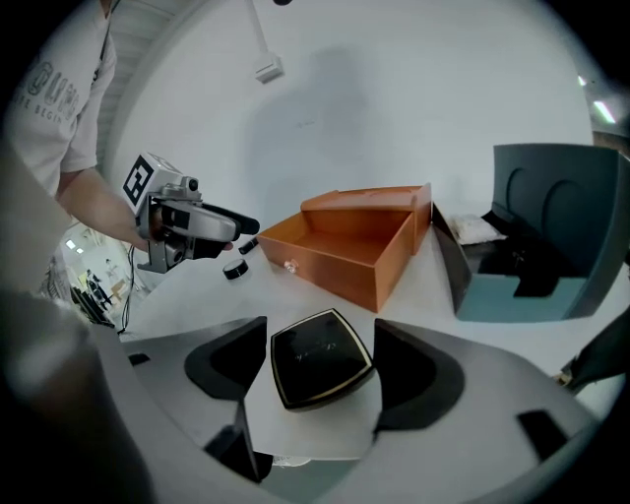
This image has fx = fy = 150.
The camera sees the spot at pixel 395,191 at a depth of 276 millimeters.
The camera sees the spot at pixel 319,293 at a depth of 180 millimeters.
From where the picture was taken, the spot at pixel 297,252 is about 184 millimeters away.
Judging by eye, the spot at pixel 205,364 is 37 millimeters from the camera.
The spot at pixel 319,293 and the spot at pixel 395,191 are 256 millimeters apart.
Looking through the camera, the spot at pixel 431,292 is about 131 millimeters away.
Of the spot at pixel 439,177 and the spot at pixel 359,295, the one farther from the camera is the spot at pixel 439,177.
